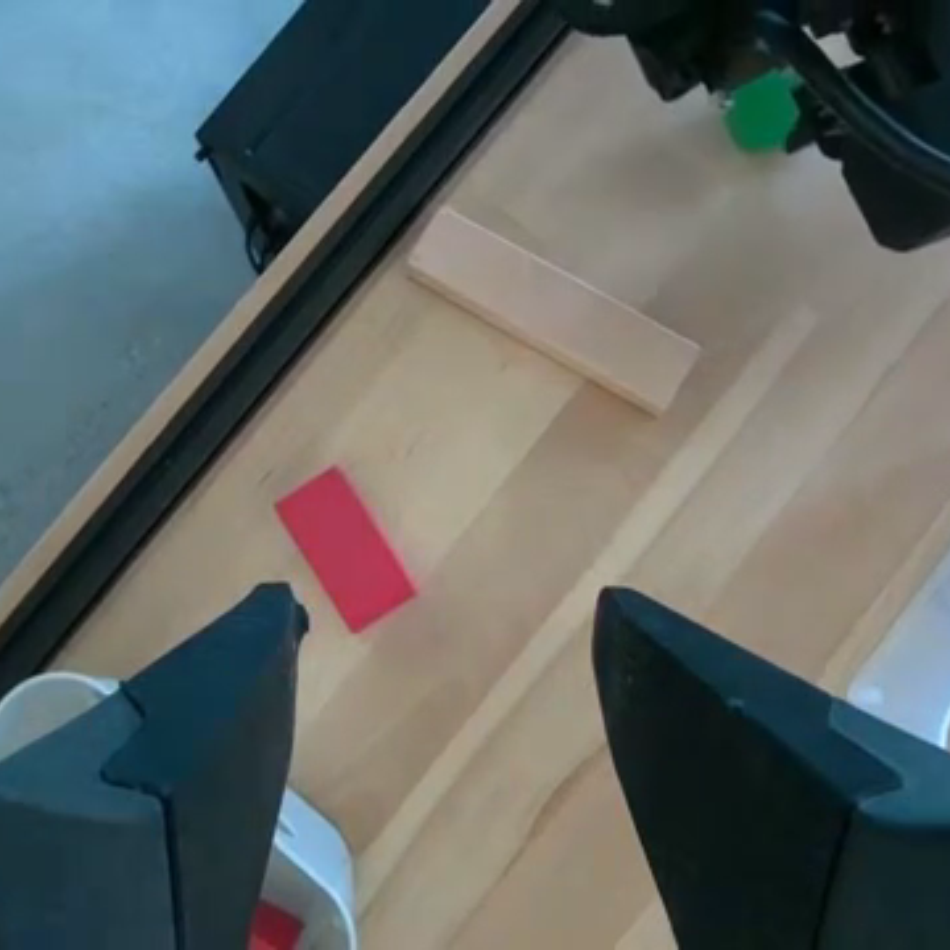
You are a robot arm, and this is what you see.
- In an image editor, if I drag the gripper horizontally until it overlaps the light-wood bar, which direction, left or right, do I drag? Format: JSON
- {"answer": "right"}
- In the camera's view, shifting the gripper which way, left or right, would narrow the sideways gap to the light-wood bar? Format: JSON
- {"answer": "right"}
